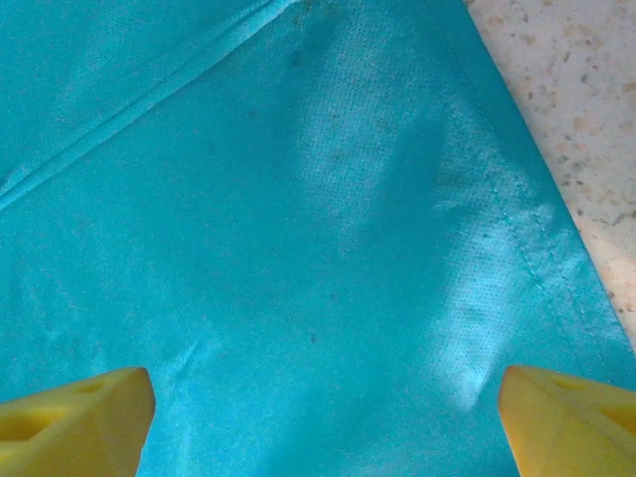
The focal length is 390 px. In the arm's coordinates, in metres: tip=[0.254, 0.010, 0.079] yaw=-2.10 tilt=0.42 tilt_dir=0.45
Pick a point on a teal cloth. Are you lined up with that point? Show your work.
Teal cloth: pixel (288, 206)
Going straight down, the gripper lands at: (384, 292)
Gap right in the image ≈ -0.040 m
Gap up in the image ≈ 0.033 m
Image right, in the arm's axes = (cos(yaw), sin(yaw)) = (cos(-2.10), sin(-2.10)) = (-0.505, -0.863)
Image up, in the arm's axes = (-sin(yaw), cos(yaw)) = (0.863, -0.505)
Move = gap right * image right + gap up * image up = -0.040 * (-0.505, -0.863) + 0.033 * (0.863, -0.505) = (0.049, 0.018) m
Target = tip + move = (0.254, 0.010) + (0.049, 0.018) = (0.303, 0.028) m
Length of the move = sqrt(0.049^2 + 0.018^2) = 0.052 m
Lined up (within 0.02 m)? 0.052 >= 0.02, so no
